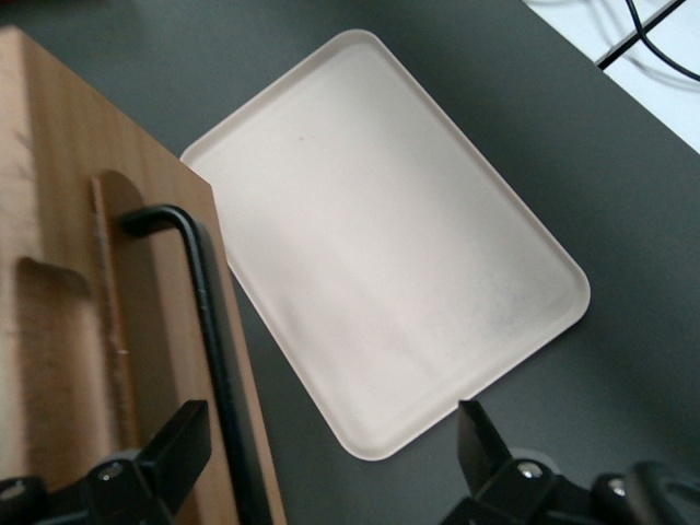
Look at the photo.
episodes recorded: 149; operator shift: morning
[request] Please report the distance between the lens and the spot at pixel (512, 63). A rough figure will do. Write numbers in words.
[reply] forty-three centimetres
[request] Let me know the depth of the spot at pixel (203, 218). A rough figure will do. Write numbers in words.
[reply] twenty-seven centimetres
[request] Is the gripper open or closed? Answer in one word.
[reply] Open
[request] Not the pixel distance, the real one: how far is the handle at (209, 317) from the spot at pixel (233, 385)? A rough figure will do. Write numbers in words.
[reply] three centimetres
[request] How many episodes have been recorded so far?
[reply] So far, 149 episodes have been recorded.
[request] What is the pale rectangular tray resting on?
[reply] The tray is resting on a dark grey surface.
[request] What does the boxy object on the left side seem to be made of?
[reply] It seems to be made of wood.
